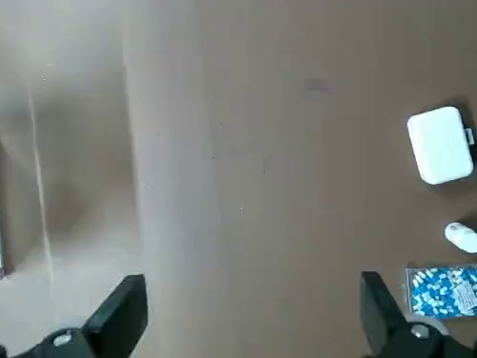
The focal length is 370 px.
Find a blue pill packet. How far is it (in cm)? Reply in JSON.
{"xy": [449, 292], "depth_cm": 57.5}
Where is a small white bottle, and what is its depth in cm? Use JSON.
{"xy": [458, 233], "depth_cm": 54.6}
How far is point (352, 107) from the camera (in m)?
0.582
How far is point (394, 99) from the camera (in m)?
0.579
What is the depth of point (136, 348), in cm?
60.9
